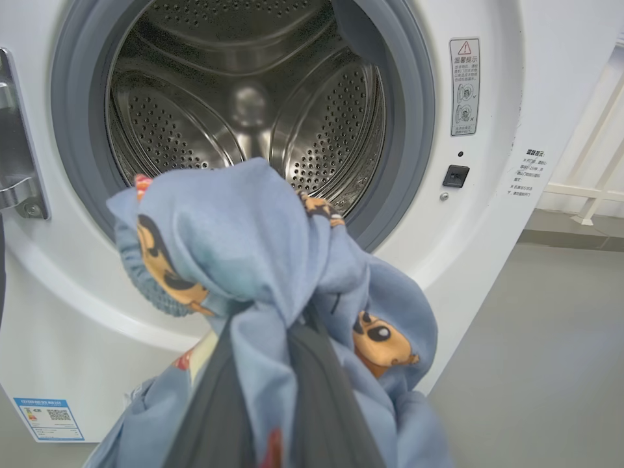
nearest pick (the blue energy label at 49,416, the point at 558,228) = The blue energy label at 49,416
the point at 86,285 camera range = 30.5 centimeters
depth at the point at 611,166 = 134.5 centimeters
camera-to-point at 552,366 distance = 76.3 centimeters
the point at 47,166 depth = 24.1 centimeters
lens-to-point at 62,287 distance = 29.1 centimeters
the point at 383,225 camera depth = 33.8 centimeters
